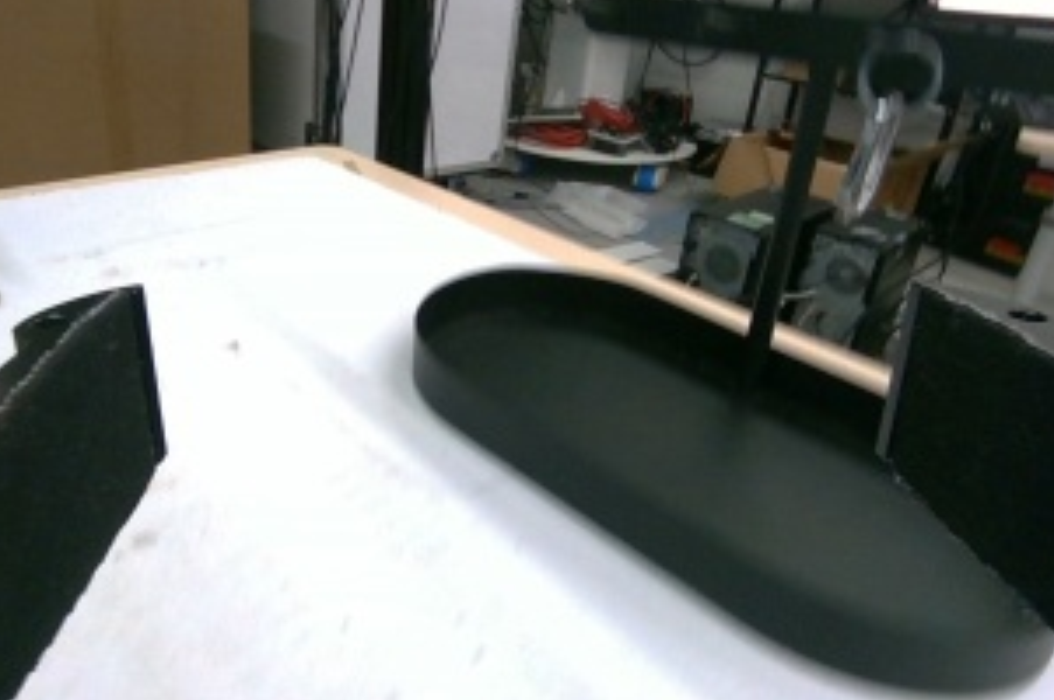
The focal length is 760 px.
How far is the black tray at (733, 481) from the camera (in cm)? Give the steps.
Physical size ≈ 29.6 cm
Edges: (456, 284), (1047, 659)
Apparent size = √((1047 - 456)² + (659 - 284)²) = 700 px
Distance from the camera = focal length × physical size / apparent size = 760 × 29.6 / 700 = 32.1 cm
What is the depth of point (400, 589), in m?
0.265
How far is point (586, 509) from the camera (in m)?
0.298
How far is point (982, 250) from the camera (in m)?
2.507
